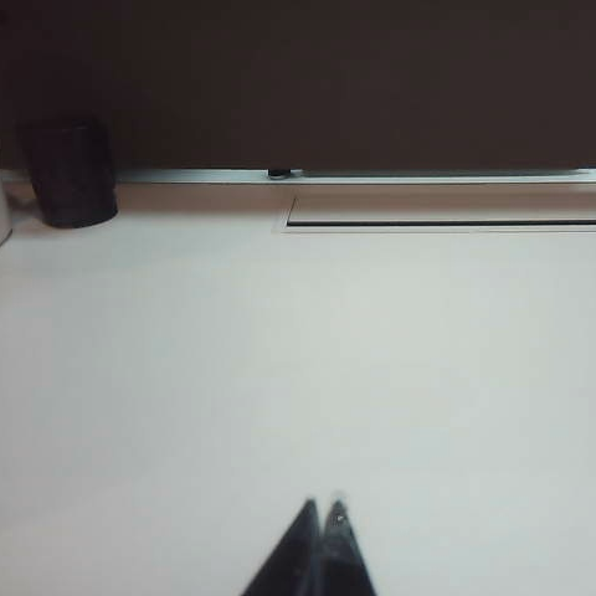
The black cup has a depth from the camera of 53.7 centimetres.
